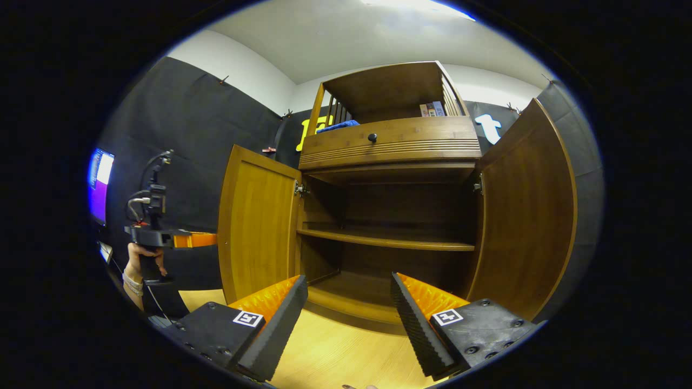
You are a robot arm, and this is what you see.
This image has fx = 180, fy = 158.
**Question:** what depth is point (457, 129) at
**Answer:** 35.8 cm

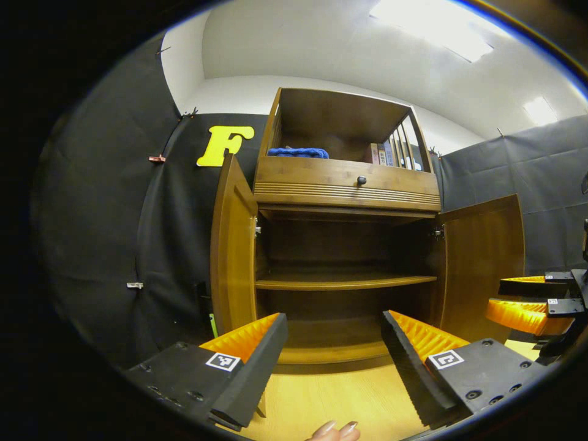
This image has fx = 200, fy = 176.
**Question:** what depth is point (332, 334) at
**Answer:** 64.3 cm

